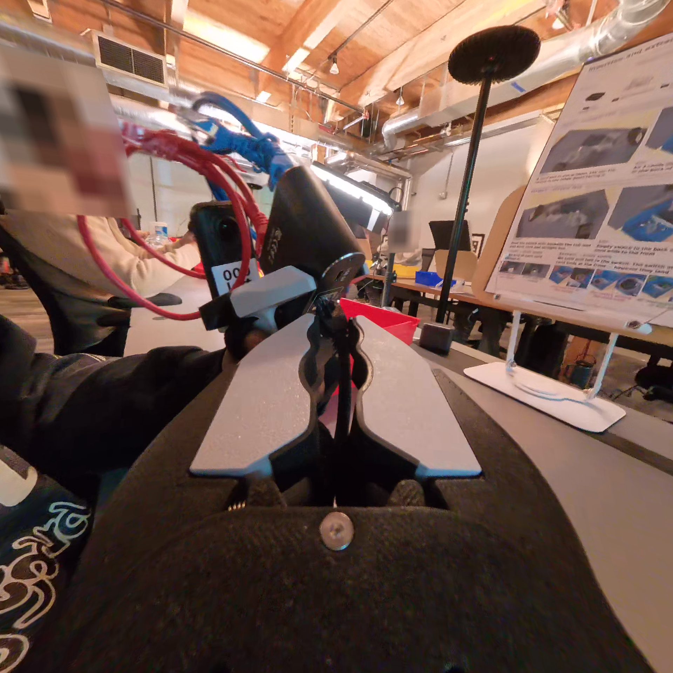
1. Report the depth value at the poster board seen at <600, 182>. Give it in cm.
44.9
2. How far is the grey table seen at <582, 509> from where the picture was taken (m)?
0.276
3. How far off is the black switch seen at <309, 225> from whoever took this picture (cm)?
12.1
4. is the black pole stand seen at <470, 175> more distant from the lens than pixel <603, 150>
yep
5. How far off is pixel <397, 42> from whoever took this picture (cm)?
348.9
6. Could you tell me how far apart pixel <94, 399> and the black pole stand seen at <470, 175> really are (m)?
1.850
